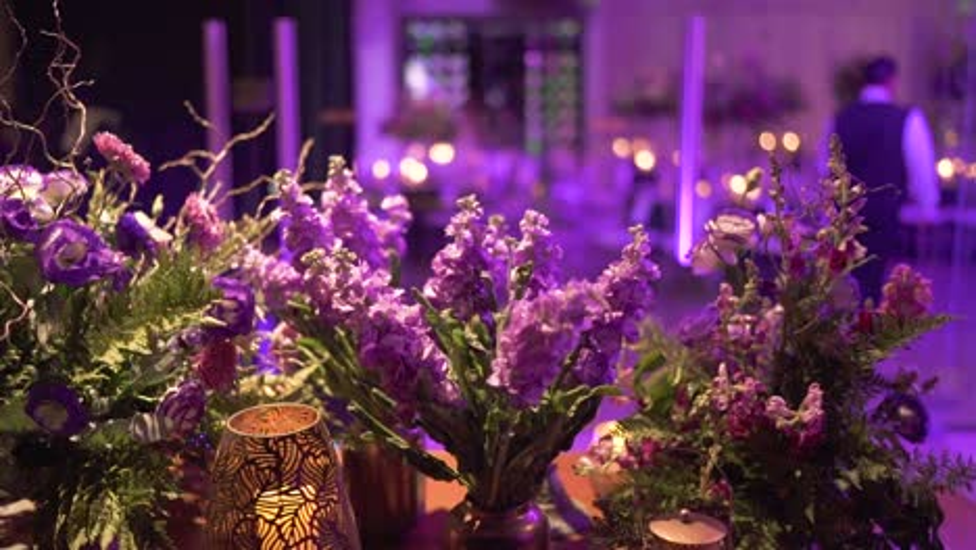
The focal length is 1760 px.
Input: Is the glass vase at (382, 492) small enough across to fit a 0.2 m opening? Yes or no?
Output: Yes
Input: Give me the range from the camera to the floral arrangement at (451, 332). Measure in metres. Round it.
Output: 2.0 m
